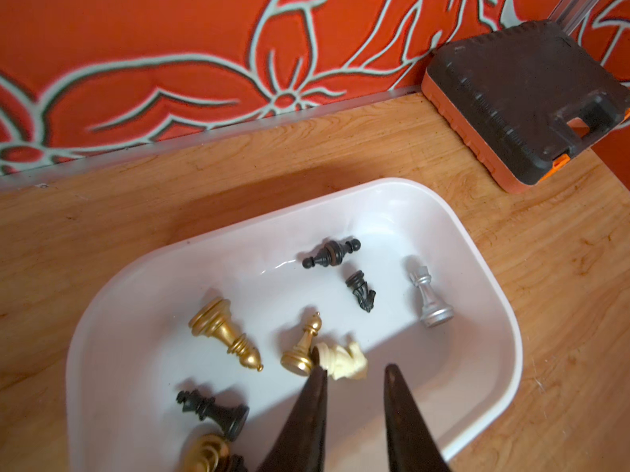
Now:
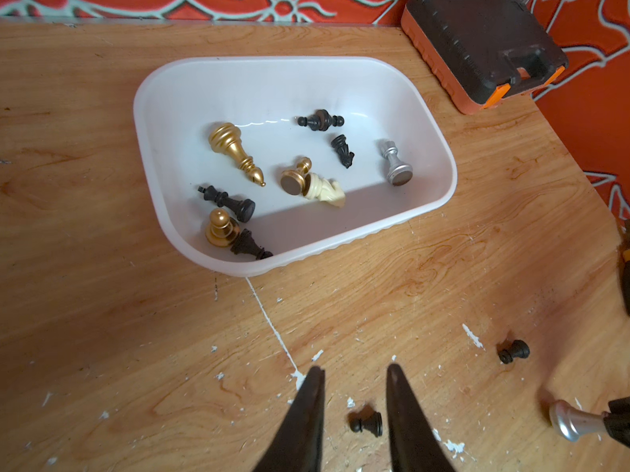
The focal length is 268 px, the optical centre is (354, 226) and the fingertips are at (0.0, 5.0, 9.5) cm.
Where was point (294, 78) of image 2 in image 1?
[293, 225]
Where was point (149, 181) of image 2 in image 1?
out of view
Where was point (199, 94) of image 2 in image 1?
[173, 279]
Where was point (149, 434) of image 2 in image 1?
out of view
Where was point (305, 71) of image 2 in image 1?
[306, 215]
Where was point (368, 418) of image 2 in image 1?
out of view
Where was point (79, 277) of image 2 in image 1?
out of view
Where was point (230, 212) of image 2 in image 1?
[214, 432]
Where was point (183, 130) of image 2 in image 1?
[159, 320]
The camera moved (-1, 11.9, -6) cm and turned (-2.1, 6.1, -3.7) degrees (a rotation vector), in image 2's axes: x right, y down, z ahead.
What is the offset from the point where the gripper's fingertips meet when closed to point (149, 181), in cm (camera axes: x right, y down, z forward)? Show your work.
Match in image 1: out of view, so can't triangulate
Depth: about 16.0 cm
Right of the camera: about -12.3 cm
Down from the camera: about -2.5 cm
Offset = (right, down, depth) - fingertips = (-12.3, -2.5, 16.0) - (0.0, 5.0, 9.5) = (-12.3, -7.5, 6.5) cm
Between the fingers? no
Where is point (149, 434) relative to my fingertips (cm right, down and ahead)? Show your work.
Match in image 1: out of view, so can't triangulate
Depth: about 16.8 cm
Right of the camera: about -12.9 cm
Down from the camera: about 12.3 cm
Offset = (right, down, depth) - fingertips = (-12.9, 12.3, 16.8) - (0.0, 5.0, 9.5) = (-12.9, 7.3, 7.3) cm
Between the fingers? no
